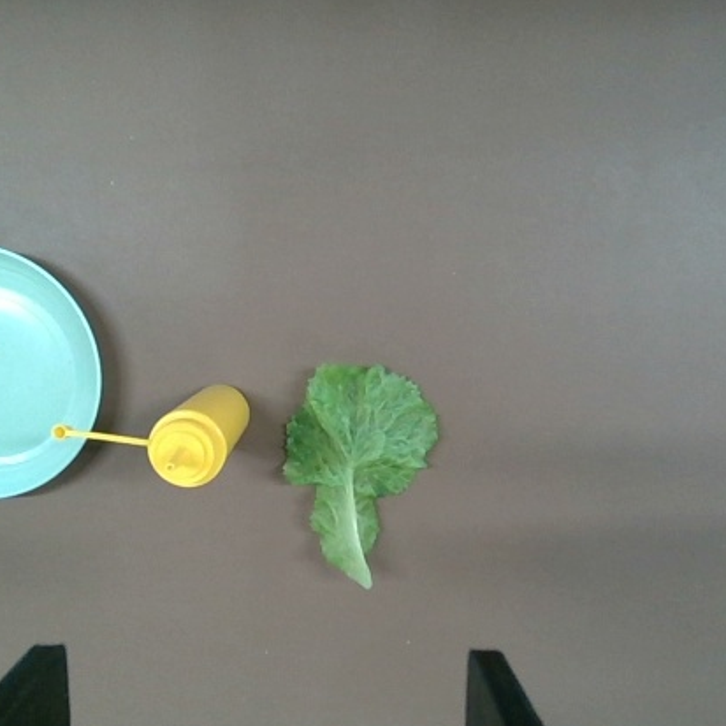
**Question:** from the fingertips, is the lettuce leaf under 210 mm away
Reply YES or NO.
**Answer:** NO

